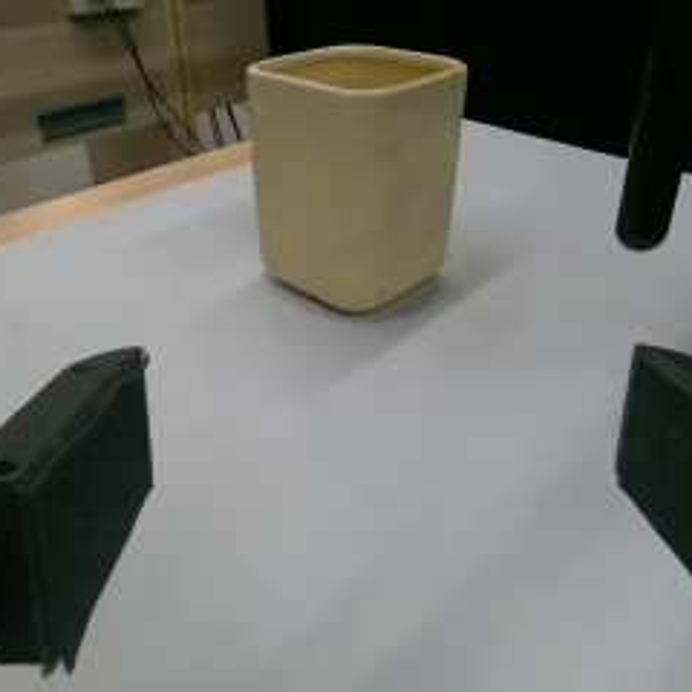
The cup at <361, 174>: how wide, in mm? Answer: ~96 mm
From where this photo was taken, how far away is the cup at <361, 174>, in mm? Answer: ~265 mm
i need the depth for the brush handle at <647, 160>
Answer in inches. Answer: ~7.5 in
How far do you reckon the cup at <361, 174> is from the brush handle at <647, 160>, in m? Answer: ~0.112 m
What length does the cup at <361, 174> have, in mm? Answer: ~138 mm
